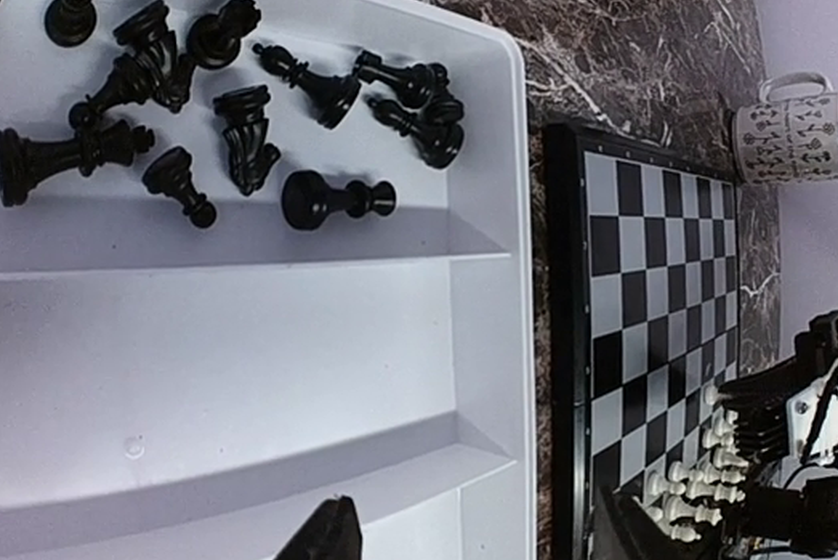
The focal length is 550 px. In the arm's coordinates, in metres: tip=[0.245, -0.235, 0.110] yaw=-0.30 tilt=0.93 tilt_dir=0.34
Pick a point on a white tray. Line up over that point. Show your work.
White tray: at (177, 384)
Where the gripper would land: (254, 422)
Gap right in the image: about -0.025 m
Gap up in the image: about 0.015 m
Image right, in the arm's axes = (cos(yaw), sin(yaw)) = (cos(-0.30), sin(-0.30)) = (0.955, -0.296)
Image up, in the arm's axes = (-sin(yaw), cos(yaw)) = (0.296, 0.955)
Move = gap right * image right + gap up * image up = -0.025 * (0.955, -0.296) + 0.015 * (0.296, 0.955) = (-0.019, 0.022) m
Target = tip + move = (0.245, -0.235) + (-0.019, 0.022) = (0.226, -0.213) m
Length of the move = sqrt((-0.019)^2 + 0.022^2) = 0.029 m
Already lined up (within 0.02 m)? 0.029 >= 0.02, so no
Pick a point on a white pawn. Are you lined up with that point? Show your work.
White pawn: at (657, 485)
Where the gripper would land: (254, 422)
Gap right in the image: about 0.250 m
Gap up in the image: about -0.094 m
Image right, in the arm's axes = (cos(yaw), sin(yaw)) = (cos(-0.30), sin(-0.30)) = (0.955, -0.296)
Image up, in the arm's axes = (-sin(yaw), cos(yaw)) = (0.296, 0.955)
Move = gap right * image right + gap up * image up = 0.250 * (0.955, -0.296) + (-0.094) * (0.296, 0.955) = (0.211, -0.164) m
Target = tip + move = (0.245, -0.235) + (0.211, -0.164) = (0.456, -0.399) m
Length of the move = sqrt(0.211^2 + (-0.164)^2) = 0.267 m
Lined up (within 0.02 m)? 0.267 >= 0.02, so no
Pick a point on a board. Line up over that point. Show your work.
Board: at (643, 220)
Where the gripper would land: (254, 422)
Gap right in the image: about 0.233 m
Gap up in the image: about 0.076 m
Image right, in the arm's axes = (cos(yaw), sin(yaw)) = (cos(-0.30), sin(-0.30)) = (0.955, -0.296)
Image up, in the arm's axes = (-sin(yaw), cos(yaw)) = (0.296, 0.955)
Move = gap right * image right + gap up * image up = 0.233 * (0.955, -0.296) + 0.076 * (0.296, 0.955) = (0.245, 0.004) m
Target = tip + move = (0.245, -0.235) + (0.245, 0.004) = (0.490, -0.231) m
Length of the move = sqrt(0.245^2 + 0.004^2) = 0.245 m
Already lined up (within 0.02 m)? 0.245 >= 0.02, so no
